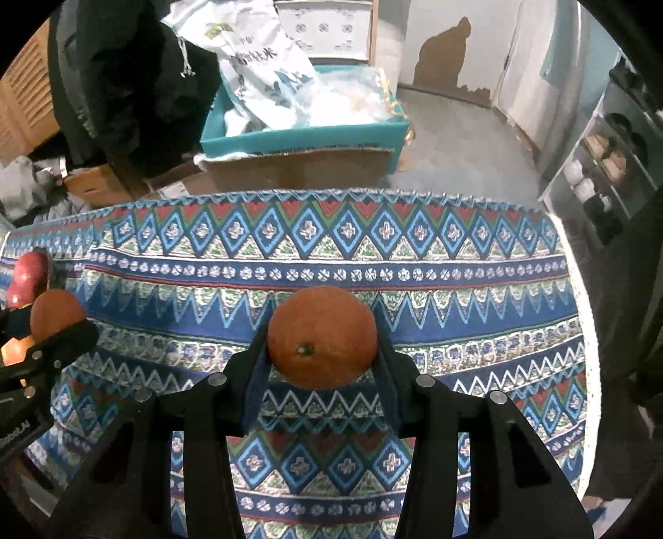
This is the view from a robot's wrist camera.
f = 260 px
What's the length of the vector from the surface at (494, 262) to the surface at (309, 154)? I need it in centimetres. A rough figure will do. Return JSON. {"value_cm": 33}
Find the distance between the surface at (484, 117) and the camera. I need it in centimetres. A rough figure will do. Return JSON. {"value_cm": 111}
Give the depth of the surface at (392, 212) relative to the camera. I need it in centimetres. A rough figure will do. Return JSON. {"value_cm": 24}
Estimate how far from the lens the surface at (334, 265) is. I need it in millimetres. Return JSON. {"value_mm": 231}
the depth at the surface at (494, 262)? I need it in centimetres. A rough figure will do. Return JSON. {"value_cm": 23}
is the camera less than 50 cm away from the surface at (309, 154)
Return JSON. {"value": true}
